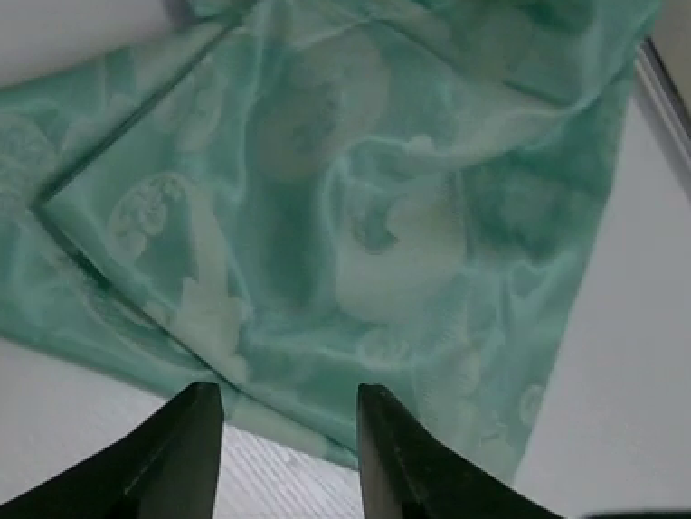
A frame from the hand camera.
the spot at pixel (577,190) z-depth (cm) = 37.5
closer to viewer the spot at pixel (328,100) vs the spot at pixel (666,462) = spot at pixel (328,100)
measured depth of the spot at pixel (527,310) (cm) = 35.4
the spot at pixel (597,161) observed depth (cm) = 38.3
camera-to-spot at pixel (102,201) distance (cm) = 23.9
